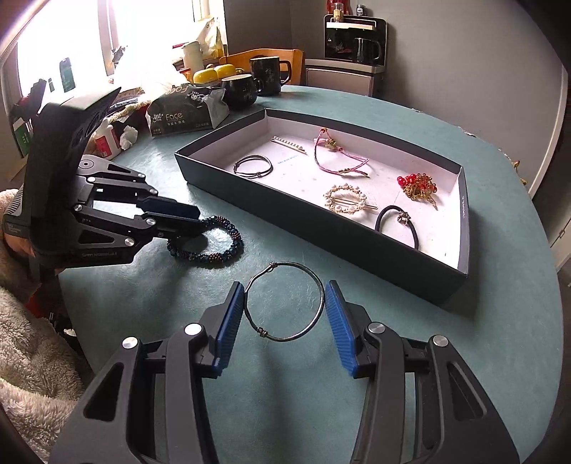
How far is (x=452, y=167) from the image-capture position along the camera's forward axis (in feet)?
0.628

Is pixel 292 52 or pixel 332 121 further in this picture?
pixel 292 52

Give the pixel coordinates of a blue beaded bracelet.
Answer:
[228,243]

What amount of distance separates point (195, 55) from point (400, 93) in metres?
1.209

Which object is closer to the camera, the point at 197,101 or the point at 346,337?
the point at 346,337

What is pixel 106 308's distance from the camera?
136 millimetres

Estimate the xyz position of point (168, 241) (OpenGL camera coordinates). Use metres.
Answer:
(-0.102, -0.006, -0.178)

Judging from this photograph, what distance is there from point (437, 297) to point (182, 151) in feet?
0.939

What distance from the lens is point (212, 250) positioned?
0.175 m

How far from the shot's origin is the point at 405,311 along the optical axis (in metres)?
0.130

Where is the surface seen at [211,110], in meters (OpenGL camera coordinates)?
(-0.131, 0.228, -0.346)

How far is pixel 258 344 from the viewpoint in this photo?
124 millimetres

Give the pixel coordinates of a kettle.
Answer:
(367,51)

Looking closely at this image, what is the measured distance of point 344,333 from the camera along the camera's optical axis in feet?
0.265

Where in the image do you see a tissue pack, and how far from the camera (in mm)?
(185, 114), 341 mm

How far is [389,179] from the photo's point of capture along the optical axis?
0.227 m

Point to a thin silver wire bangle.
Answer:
(306,275)

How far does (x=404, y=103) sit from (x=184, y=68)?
50.08 inches

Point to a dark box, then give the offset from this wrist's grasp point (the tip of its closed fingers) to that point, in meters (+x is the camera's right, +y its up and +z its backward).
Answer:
(321, 227), offset (0.026, 0.041, -0.025)

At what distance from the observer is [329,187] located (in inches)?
8.62

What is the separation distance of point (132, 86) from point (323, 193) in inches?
19.20

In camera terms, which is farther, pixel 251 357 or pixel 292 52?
pixel 292 52

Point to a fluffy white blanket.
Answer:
(33, 339)
